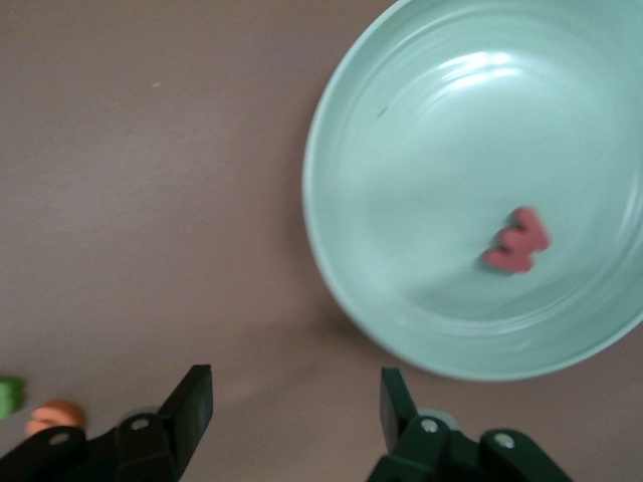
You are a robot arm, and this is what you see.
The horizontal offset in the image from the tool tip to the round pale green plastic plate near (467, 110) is 0.085 m to the right.
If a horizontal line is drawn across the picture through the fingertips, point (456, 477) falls below it.
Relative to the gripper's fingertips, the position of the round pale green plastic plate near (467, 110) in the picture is higher.
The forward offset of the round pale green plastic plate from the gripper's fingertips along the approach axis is 0.049 m.
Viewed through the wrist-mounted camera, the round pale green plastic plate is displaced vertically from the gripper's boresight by 0.123 m up.
